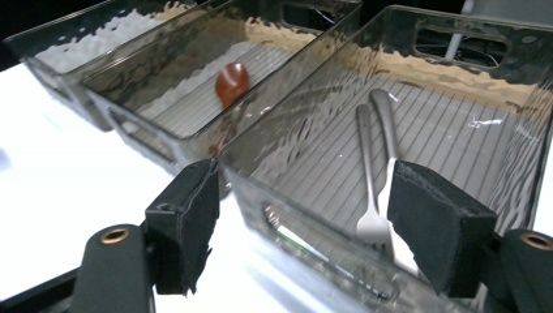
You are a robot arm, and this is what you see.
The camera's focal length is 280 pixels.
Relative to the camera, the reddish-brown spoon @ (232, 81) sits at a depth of 33.2 cm.
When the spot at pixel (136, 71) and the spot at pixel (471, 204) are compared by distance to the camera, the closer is the spot at pixel (471, 204).
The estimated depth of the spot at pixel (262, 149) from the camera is 20.6 cm.
